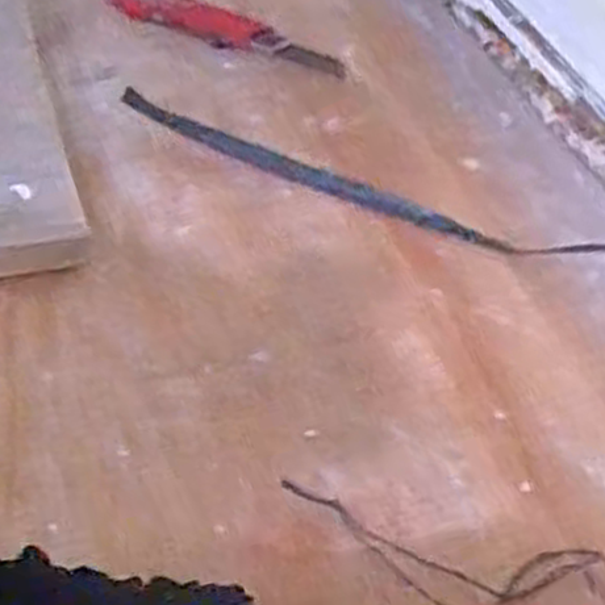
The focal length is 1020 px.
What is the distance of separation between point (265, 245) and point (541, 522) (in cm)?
21.2

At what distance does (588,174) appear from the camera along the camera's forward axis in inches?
26.45

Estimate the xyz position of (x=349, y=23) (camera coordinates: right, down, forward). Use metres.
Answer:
(0.034, -0.208, 0.767)

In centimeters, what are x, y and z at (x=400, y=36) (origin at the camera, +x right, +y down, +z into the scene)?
(7.2, -19.8, 77.2)

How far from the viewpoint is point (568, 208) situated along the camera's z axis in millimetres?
652

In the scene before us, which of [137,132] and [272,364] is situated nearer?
[272,364]

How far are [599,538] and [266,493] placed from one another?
0.509 ft

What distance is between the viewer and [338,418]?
507mm

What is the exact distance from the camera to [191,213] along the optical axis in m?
0.595

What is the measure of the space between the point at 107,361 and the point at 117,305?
0.037 m

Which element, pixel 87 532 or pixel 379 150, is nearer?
pixel 87 532

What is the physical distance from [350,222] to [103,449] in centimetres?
21.7

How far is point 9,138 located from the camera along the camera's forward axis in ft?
1.884

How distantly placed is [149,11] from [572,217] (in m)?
0.320

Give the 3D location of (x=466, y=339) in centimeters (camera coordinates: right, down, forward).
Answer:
(8.9, 2.1, 56.5)

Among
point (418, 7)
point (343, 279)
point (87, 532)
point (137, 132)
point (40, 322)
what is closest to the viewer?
point (87, 532)

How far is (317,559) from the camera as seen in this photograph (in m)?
0.459

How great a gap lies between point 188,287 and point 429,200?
0.177 metres

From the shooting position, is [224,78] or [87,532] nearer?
[87,532]

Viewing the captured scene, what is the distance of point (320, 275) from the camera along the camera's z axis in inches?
22.52

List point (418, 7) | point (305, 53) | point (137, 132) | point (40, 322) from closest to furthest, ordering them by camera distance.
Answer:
point (40, 322), point (137, 132), point (305, 53), point (418, 7)

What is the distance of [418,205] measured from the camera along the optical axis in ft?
2.059

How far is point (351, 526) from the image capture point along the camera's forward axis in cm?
47.1
